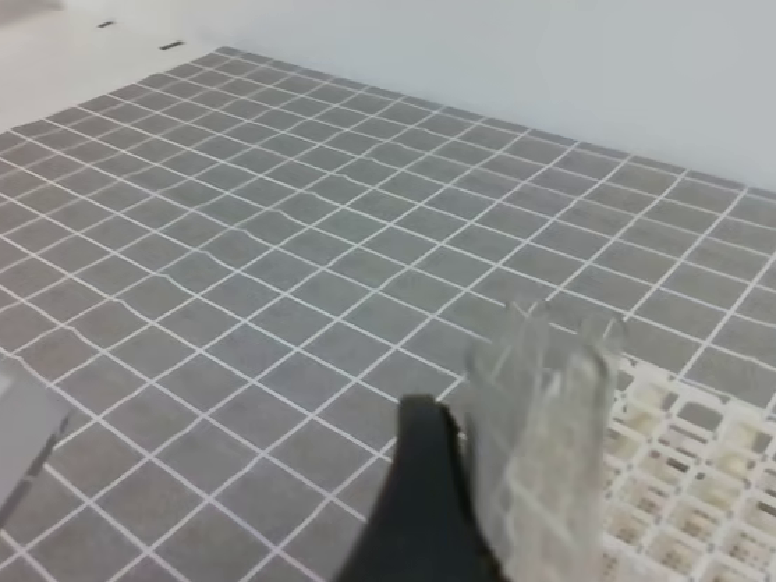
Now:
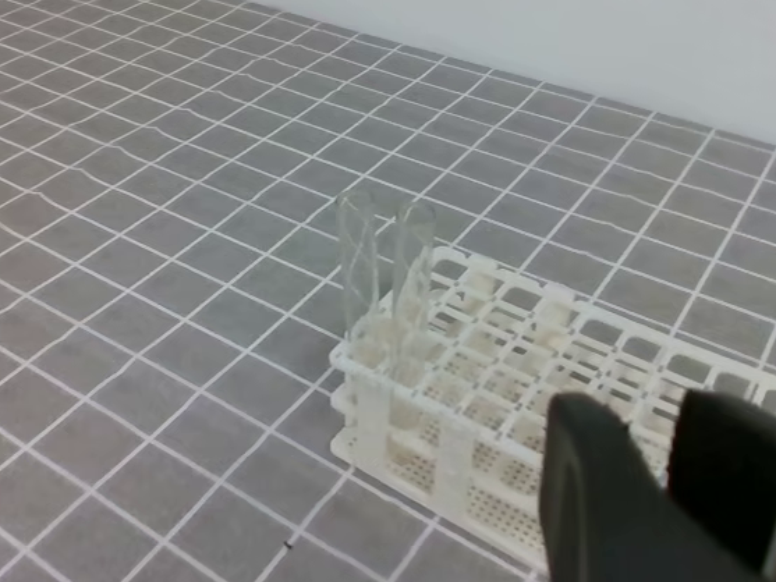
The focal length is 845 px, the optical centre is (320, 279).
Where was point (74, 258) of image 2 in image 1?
[199, 344]
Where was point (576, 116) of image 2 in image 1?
[727, 206]
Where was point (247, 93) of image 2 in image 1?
[371, 177]
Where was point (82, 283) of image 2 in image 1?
[207, 371]
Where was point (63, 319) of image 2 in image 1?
[188, 409]
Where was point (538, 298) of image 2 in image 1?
[720, 417]
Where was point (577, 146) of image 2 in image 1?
[731, 239]
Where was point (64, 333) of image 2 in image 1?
[189, 424]
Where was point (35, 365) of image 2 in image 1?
[159, 458]
